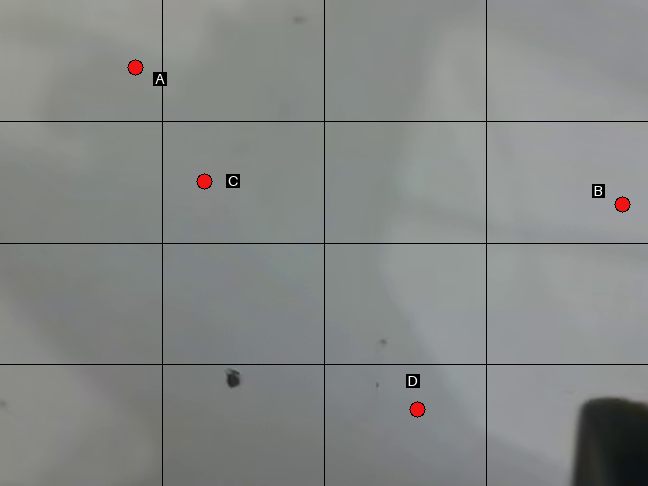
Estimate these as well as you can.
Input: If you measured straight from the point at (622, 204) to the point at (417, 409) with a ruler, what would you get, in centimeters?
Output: 11.0
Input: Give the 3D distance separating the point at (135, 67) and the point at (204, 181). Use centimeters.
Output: 3.6
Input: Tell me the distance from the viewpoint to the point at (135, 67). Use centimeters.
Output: 31.1
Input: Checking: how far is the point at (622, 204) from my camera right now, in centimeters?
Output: 38.2
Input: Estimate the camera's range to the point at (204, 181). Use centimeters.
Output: 31.0
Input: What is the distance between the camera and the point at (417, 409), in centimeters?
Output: 32.2
